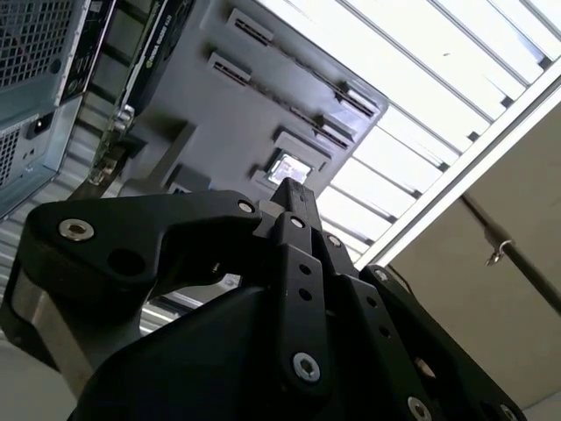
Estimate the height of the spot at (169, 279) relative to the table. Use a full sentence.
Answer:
Relative to the table, the height of the spot at (169, 279) is 26.0 cm.
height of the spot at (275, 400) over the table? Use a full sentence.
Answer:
The spot at (275, 400) is 29.8 cm above the table.
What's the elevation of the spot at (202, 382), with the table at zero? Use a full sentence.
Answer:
Relative to the table, the height of the spot at (202, 382) is 29.5 cm.
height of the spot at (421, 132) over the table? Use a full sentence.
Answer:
Relative to the table, the height of the spot at (421, 132) is 0.0 cm.
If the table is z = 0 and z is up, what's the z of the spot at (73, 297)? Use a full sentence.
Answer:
Relative to the table, the height of the spot at (73, 297) is 28.3 cm.
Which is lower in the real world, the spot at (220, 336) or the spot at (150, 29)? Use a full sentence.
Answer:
The one that's lower is the spot at (150, 29).
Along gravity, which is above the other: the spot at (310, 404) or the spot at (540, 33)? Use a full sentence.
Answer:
Of the spot at (310, 404) and the spot at (540, 33), the spot at (310, 404) is higher.
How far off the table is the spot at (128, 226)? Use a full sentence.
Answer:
The spot at (128, 226) is 26.7 cm above the table.
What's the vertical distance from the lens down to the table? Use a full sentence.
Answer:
The camera is 32.9 cm above the table.
